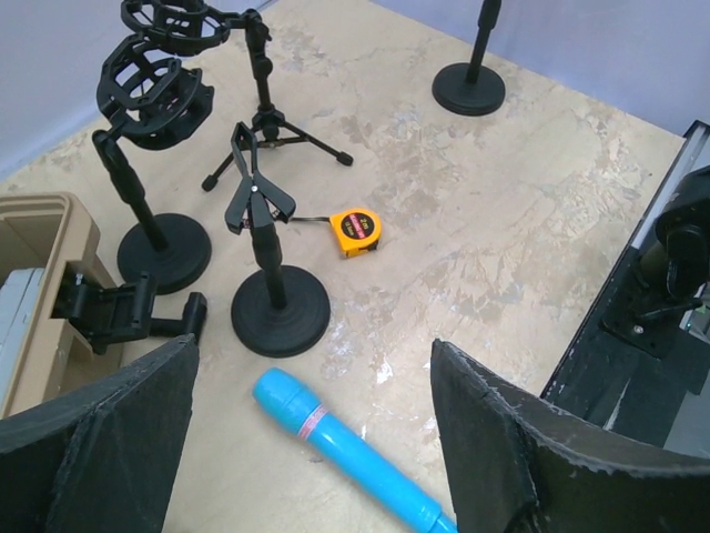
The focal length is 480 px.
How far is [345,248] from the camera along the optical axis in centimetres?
55.8

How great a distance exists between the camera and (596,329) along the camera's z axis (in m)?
0.53

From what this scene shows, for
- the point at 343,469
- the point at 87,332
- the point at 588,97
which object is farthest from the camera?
the point at 588,97

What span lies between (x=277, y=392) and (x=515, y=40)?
674 millimetres

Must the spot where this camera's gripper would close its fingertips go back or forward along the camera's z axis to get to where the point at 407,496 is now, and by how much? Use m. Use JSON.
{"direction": "forward", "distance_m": 0.263}

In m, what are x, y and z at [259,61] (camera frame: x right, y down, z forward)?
(-0.107, -0.227, 0.527)

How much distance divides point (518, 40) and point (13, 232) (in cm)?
75.1

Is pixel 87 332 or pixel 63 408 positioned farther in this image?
pixel 87 332

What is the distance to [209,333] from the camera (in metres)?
0.52

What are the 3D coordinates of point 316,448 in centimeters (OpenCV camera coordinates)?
(-3.6, 16.8, 43.8)

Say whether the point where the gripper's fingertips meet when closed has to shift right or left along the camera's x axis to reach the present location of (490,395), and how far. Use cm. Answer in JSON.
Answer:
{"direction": "right", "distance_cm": 4.1}

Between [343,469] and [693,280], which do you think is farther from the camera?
[693,280]

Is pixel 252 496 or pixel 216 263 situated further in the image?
pixel 216 263

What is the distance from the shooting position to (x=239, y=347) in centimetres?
50.8

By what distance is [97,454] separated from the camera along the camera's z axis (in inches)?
3.20

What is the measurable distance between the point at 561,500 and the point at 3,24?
0.75m

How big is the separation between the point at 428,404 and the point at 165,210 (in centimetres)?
39.9

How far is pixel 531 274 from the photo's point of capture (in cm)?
56.8

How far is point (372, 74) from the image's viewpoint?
29.74 inches

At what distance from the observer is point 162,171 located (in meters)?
0.64

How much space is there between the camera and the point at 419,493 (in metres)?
0.41

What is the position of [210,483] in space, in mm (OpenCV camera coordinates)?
(-135, 202, 436)

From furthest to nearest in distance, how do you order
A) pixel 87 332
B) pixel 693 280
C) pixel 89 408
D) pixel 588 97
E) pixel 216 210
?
pixel 588 97
pixel 216 210
pixel 693 280
pixel 87 332
pixel 89 408

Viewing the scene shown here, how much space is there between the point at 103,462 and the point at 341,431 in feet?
1.22

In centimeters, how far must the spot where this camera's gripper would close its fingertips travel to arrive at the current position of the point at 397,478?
32.1

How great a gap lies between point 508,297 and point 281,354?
265 millimetres

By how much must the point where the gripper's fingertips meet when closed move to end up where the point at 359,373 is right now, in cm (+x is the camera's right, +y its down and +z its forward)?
(1.7, 8.6, 35.0)
